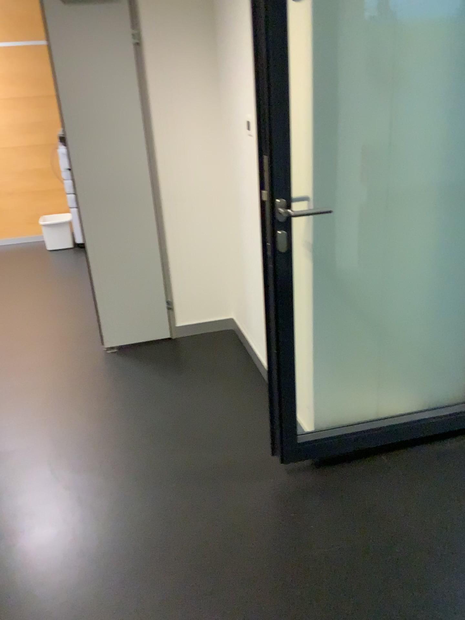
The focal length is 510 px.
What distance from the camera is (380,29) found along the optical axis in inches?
63.0

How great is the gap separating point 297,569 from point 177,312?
1970 mm

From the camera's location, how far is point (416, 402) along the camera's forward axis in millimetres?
2166

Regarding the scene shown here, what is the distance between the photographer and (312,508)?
1.81m

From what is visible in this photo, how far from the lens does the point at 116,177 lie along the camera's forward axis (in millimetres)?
2902

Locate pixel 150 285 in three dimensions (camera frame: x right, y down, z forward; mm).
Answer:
(-508, -109, 3197)

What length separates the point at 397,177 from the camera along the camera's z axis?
1.79m

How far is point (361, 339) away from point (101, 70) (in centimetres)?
194

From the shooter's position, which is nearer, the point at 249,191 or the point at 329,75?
the point at 329,75

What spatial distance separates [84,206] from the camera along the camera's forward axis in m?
2.90

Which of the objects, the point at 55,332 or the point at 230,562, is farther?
the point at 55,332

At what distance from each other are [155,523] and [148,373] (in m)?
1.15

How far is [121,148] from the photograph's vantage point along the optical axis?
285 cm

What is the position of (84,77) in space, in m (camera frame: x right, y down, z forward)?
(-0.77, -1.18, 2.69)

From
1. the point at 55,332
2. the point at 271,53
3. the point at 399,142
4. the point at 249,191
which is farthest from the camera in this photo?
the point at 55,332

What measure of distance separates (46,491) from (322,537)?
1.08 metres

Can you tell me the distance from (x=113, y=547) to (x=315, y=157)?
1.47m

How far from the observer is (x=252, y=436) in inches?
88.4

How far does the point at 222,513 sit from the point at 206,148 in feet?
6.59

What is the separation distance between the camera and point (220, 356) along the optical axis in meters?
2.98

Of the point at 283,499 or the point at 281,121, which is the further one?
the point at 283,499

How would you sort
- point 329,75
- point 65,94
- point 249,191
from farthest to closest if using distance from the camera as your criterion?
point 65,94
point 249,191
point 329,75

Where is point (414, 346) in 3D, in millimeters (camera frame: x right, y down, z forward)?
(736, 174, 2064)
